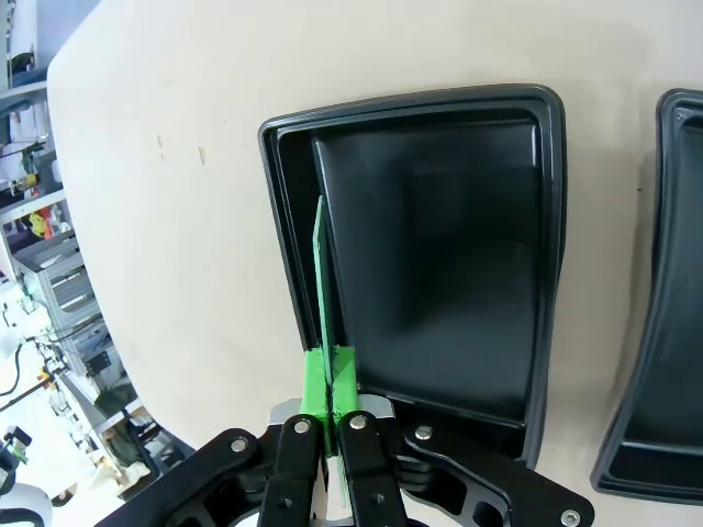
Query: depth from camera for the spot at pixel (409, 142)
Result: The spot at pixel (409, 142) sits about 18 centimetres away.
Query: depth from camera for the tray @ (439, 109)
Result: The tray @ (439, 109) sits about 14 centimetres away.
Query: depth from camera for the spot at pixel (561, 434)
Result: The spot at pixel (561, 434) sits about 19 centimetres away.
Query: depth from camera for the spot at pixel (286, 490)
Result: The spot at pixel (286, 490) sits about 8 centimetres away.
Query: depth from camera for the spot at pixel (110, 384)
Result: The spot at pixel (110, 384) sits about 216 centimetres away.
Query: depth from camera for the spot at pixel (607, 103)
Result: The spot at pixel (607, 103) sits about 13 centimetres away.
